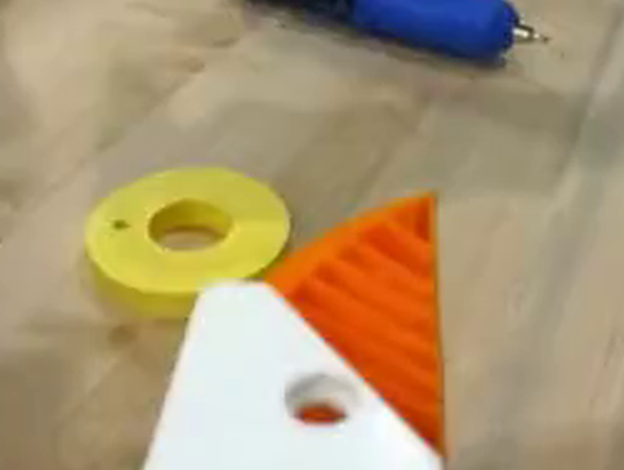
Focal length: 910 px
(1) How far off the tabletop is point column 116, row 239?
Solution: Its height is 1.5 centimeters.
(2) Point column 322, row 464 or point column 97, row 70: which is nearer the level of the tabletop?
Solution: Point column 97, row 70 is lower.
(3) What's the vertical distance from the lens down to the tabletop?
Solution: It's 28.2 centimeters up.
